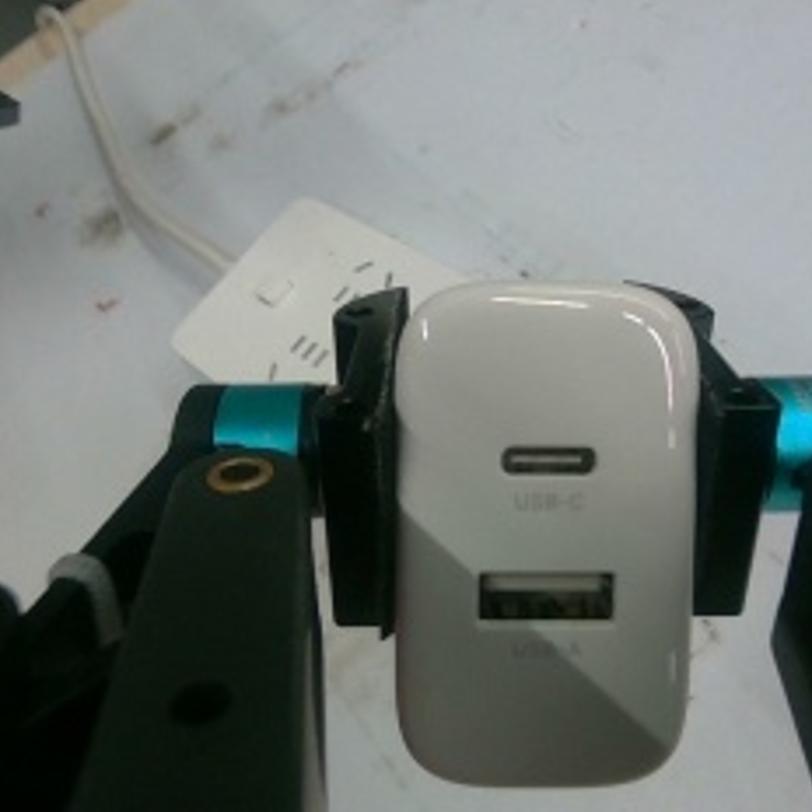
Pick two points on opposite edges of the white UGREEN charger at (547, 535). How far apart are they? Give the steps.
Actual size ≈ 3.3 cm
Endpoints: (400, 535), (691, 535)
Size in the image = 691 - 400 = 291 px
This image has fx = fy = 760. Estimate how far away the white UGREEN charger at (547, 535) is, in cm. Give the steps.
Distance = focal length · actual size / size in the image = 760 · 3.3 / 291 = 8.6 cm
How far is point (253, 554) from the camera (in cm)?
6.5
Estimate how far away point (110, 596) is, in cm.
7.2
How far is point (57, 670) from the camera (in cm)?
6.3
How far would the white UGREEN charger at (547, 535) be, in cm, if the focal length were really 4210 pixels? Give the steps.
Distance = focal length · actual size / size in the image = 4210 · 3.3 / 291 = 47.7 cm
